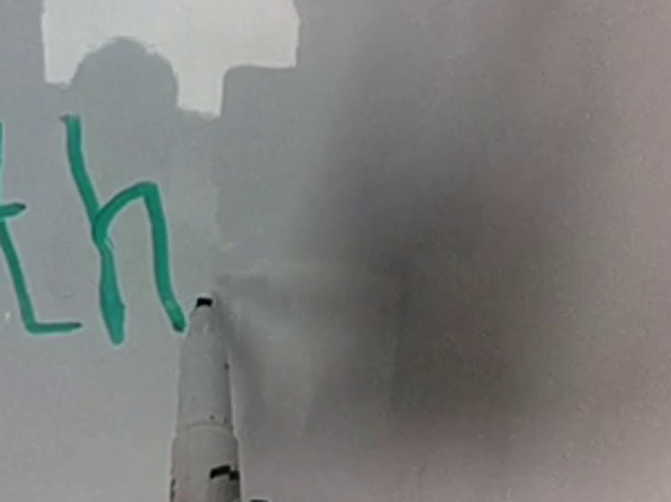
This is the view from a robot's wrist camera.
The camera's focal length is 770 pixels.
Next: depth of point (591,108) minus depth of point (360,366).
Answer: -2.2 cm
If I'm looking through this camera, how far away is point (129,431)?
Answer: 16.2 cm
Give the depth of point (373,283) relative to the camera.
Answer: 14.6 cm
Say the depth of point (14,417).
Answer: 16.1 cm
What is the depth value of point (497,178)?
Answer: 13.7 cm
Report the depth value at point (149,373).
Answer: 15.5 cm
